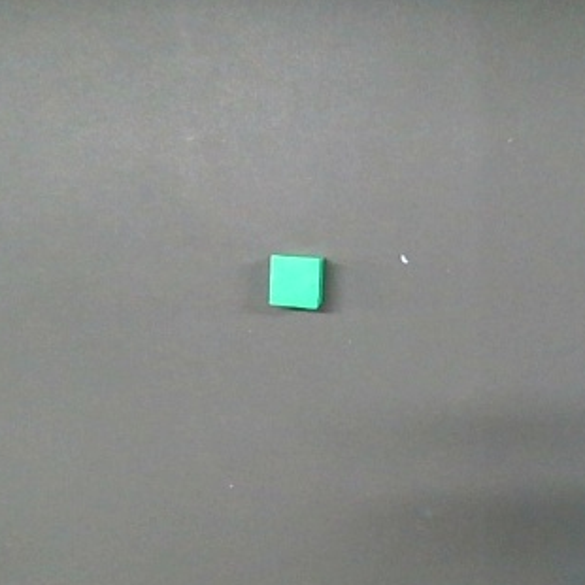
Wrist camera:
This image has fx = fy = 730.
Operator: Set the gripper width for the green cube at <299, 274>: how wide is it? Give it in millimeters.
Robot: 39
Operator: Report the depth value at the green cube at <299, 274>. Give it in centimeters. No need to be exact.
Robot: 53
